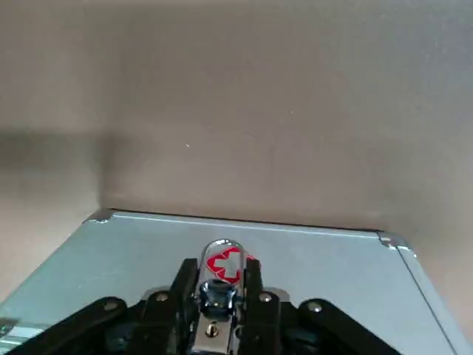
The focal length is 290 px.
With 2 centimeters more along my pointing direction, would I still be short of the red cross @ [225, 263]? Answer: no
